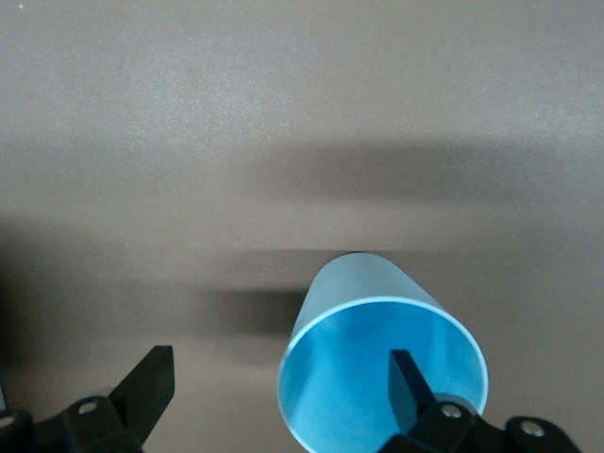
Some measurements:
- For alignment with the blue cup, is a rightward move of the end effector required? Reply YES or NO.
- YES
